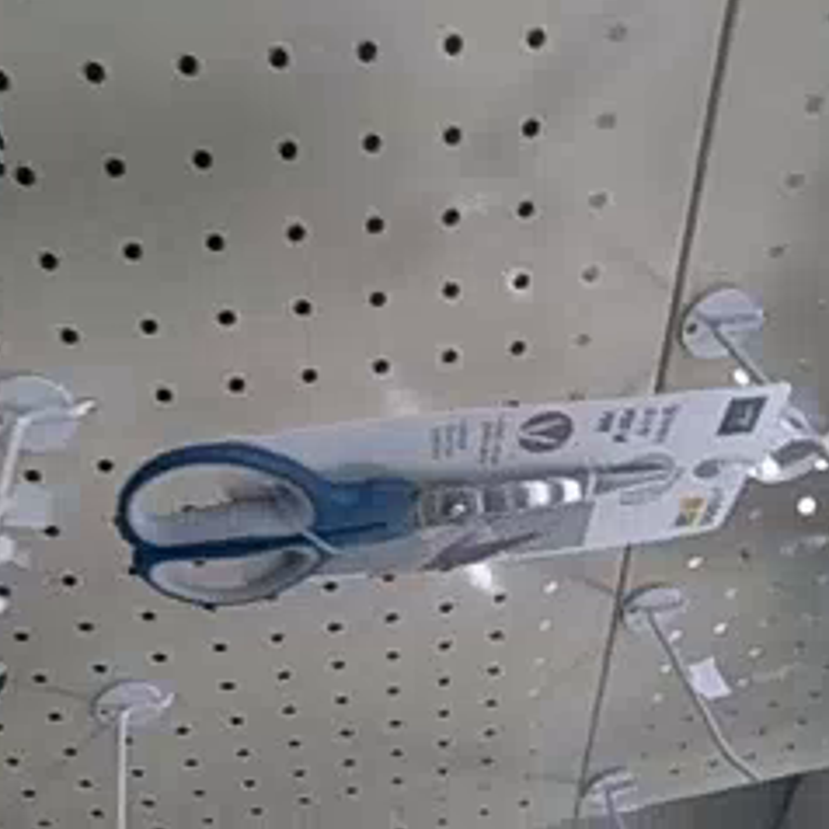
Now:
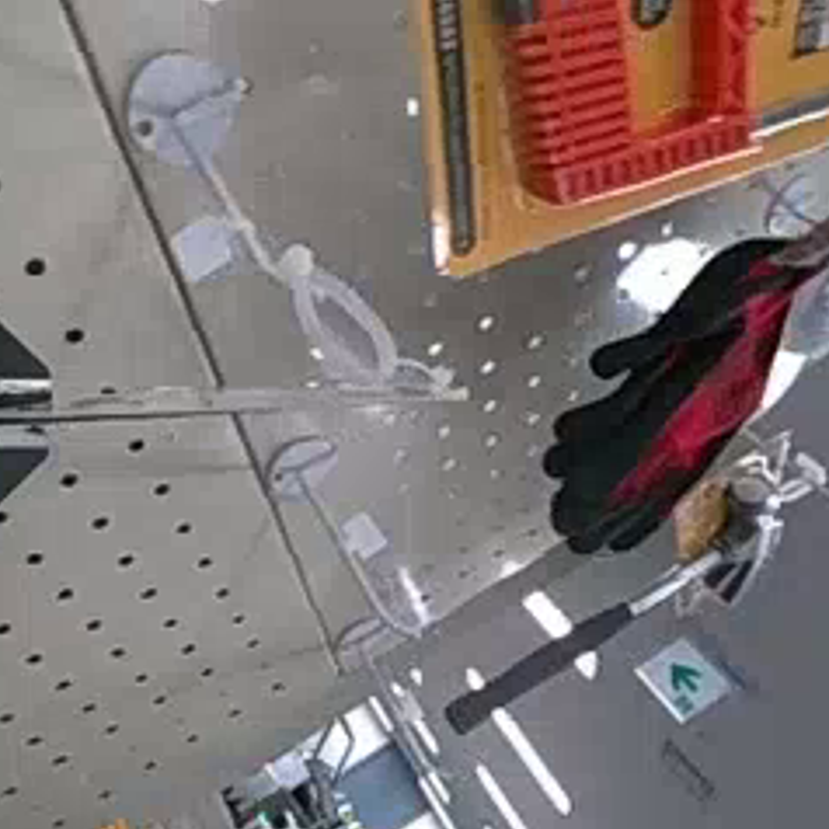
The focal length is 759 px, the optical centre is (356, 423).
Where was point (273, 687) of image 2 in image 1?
[522, 802]
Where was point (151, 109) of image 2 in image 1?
[703, 318]
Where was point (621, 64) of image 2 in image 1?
out of view
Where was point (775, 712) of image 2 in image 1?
out of view
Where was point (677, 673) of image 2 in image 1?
out of view
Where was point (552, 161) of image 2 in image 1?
out of view
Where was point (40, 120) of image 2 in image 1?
[634, 308]
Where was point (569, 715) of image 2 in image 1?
out of view
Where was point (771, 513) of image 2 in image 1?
out of view
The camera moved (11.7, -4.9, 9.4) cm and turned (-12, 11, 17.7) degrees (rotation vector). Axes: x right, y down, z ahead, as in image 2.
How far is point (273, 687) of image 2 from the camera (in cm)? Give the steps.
Same point in image 1: (522, 802)
Lens distortion: small
Corrected for the turn = (522, 802) rotated by (12, -11, -17.7) degrees = (442, 574)
Parallax in x = 442 - 273 = 169 px
Pixels from centre = 442 - 356 = 86 px
Depth = (focal length * move right - pixels from centre * move ahead) / parallax = (759 * 11.7 - 86 * 9.4) / 169 = (8880.3 - 808.4) / 169 = 8071.9 / 169 = 47.8 cm
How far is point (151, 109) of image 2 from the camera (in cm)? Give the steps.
Same point in image 1: (703, 318)
Lens distortion: small
Corrected for the turn = (703, 318) rotated by (12, -11, -17.7) degrees = (485, 82)
Parallax in x = 485 - 151 = 334 px
Pixels from centre = 485 - 356 = 129 px
Depth = (focal length * move right - pixels from centre * move ahead) / parallax = (759 * 11.7 - 129 * 9.4) / 334 = (8880.3 - 1212.6) / 334 = 7667.7 / 334 = 23.0 cm
